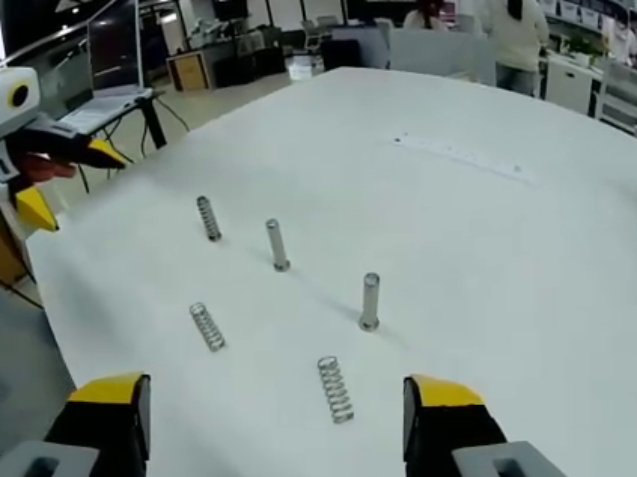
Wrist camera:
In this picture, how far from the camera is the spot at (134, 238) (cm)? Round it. 39
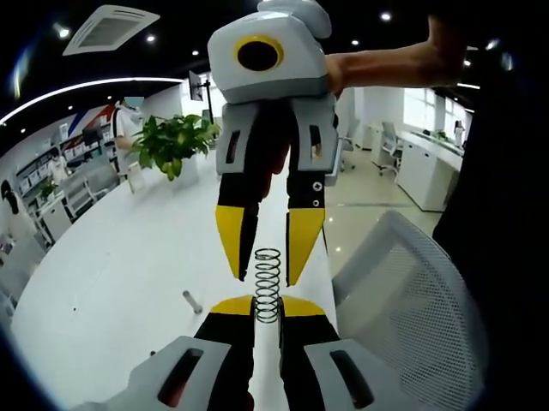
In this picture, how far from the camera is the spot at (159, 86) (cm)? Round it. 409
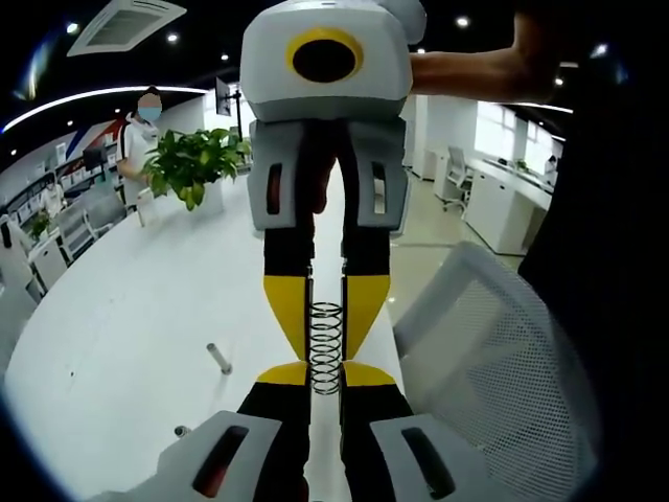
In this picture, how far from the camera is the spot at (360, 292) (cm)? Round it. 10
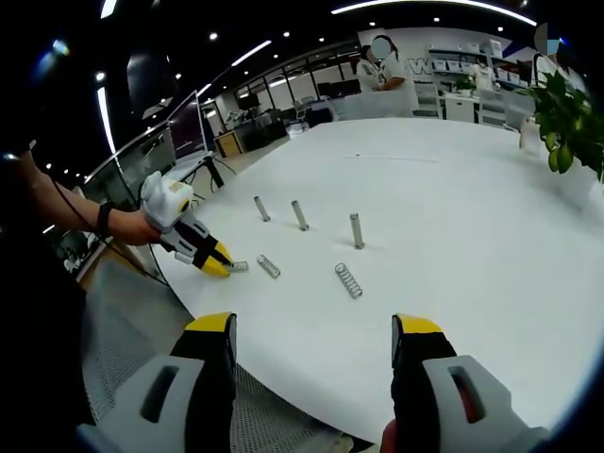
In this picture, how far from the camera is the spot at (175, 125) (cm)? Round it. 61
